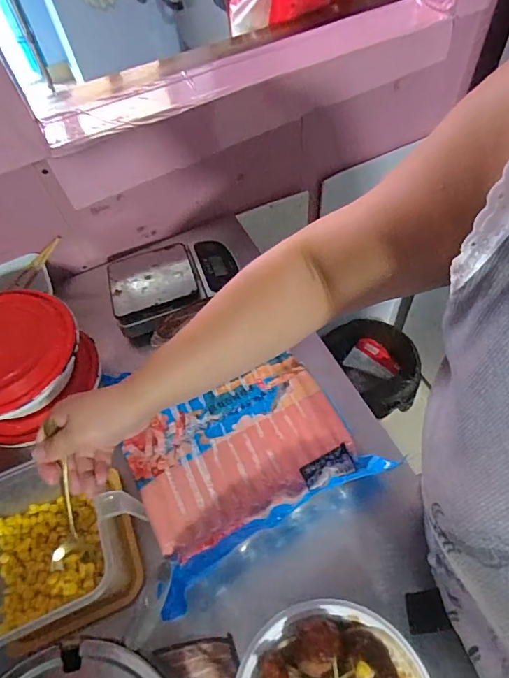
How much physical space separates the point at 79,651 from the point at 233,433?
243 mm

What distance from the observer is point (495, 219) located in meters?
0.20

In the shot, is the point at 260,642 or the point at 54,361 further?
the point at 54,361

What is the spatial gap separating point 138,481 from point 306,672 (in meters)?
0.24

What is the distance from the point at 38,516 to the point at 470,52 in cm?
96.4

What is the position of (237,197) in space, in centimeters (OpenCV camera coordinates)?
(-3.0, -25.0, 77.5)

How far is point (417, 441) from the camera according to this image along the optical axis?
1.33m

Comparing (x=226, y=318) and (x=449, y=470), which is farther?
(x=226, y=318)

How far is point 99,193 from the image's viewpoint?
646 mm

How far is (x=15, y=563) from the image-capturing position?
472 millimetres

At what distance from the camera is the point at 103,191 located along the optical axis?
646 mm

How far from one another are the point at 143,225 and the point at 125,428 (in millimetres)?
430

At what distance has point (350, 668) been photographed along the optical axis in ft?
1.21

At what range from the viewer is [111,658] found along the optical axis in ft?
1.14

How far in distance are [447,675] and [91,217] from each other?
72.9 centimetres

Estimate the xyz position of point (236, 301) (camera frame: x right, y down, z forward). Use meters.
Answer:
(-0.016, -0.033, 0.384)

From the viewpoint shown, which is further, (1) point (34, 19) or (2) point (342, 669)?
(1) point (34, 19)

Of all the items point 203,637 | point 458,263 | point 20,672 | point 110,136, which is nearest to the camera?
point 458,263

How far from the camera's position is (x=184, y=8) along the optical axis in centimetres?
189.6

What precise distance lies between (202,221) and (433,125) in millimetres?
483

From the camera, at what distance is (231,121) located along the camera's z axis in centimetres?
65.5

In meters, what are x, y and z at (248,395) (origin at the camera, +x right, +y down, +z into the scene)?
(-0.007, 0.071, 0.544)

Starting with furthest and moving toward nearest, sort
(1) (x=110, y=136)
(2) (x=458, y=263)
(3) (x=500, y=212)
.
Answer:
(1) (x=110, y=136) → (2) (x=458, y=263) → (3) (x=500, y=212)
